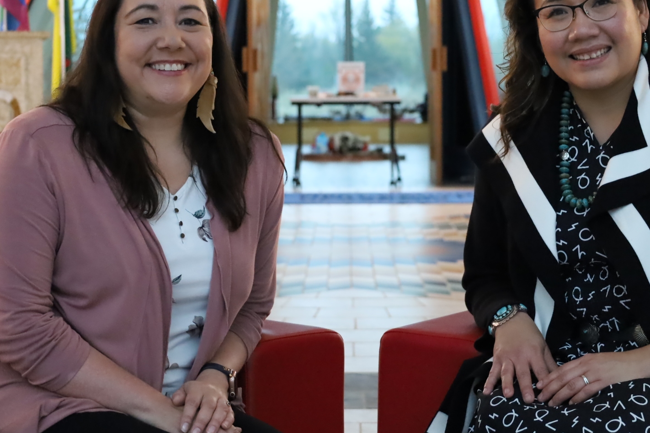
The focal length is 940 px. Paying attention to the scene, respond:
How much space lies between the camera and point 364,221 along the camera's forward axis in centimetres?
761

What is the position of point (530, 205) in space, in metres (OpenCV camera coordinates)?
(0.37, -0.02, 1.67)

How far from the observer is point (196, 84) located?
169 cm

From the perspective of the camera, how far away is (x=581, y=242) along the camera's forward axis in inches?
63.5

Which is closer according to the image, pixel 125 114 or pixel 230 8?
pixel 125 114

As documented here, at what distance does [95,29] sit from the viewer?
5.48ft

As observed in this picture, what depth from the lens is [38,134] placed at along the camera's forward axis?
1581mm

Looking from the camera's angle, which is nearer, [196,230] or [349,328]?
[196,230]

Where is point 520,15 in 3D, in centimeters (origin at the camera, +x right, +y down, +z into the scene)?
(38, -39, 179)

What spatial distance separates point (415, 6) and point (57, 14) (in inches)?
382

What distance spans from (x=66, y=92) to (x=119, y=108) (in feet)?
0.36

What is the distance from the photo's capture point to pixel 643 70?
1.67m

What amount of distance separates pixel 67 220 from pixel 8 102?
20.0 feet

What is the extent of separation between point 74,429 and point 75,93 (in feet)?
1.93

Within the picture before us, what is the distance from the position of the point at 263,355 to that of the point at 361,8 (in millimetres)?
15697

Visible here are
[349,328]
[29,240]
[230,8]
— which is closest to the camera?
[29,240]

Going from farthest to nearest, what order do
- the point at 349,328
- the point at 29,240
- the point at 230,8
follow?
the point at 230,8 → the point at 349,328 → the point at 29,240

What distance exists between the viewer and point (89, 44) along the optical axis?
5.49 ft

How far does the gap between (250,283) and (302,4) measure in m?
15.7

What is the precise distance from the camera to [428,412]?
1.72m

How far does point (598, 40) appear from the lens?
161cm

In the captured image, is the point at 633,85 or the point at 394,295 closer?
the point at 633,85

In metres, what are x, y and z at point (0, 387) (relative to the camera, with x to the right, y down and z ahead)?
(-0.52, 0.28, 1.56)
